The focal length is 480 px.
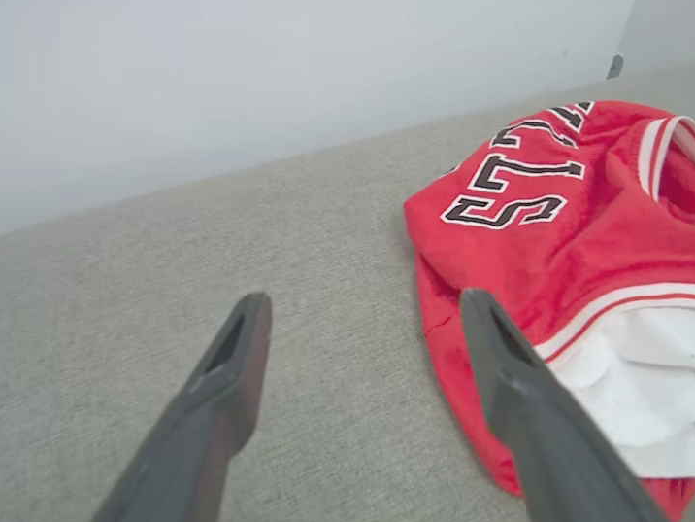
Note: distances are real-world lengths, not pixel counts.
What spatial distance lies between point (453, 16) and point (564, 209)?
390 millimetres

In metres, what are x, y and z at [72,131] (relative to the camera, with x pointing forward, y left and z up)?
(0.467, 0.268, 0.126)

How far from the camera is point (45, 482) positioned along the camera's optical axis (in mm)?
241

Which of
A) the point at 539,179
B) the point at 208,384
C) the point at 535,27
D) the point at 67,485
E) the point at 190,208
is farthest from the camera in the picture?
the point at 535,27

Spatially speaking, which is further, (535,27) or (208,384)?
(535,27)

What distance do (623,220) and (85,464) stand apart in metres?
0.303

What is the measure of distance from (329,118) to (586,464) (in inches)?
21.89

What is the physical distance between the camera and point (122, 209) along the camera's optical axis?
0.394 metres

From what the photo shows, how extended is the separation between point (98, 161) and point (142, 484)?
507 mm

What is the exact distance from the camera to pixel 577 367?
0.218 metres

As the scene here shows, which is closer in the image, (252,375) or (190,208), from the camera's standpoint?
(252,375)

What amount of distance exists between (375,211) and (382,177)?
0.160 feet

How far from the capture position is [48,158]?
18.68 inches

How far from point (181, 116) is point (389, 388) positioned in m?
0.381

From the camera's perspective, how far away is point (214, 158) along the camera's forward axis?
1.801 feet

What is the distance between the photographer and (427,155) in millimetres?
421

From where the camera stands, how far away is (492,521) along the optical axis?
0.719ft

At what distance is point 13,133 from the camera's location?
17.60 inches

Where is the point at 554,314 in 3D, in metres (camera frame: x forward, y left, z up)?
(0.243, -0.105, -0.027)

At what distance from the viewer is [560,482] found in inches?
2.51

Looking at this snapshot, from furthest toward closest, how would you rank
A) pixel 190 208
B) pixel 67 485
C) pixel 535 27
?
pixel 535 27, pixel 190 208, pixel 67 485

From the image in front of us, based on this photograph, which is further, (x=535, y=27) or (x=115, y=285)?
(x=535, y=27)

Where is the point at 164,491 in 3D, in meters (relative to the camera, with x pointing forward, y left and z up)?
(0.064, 0.024, -0.030)
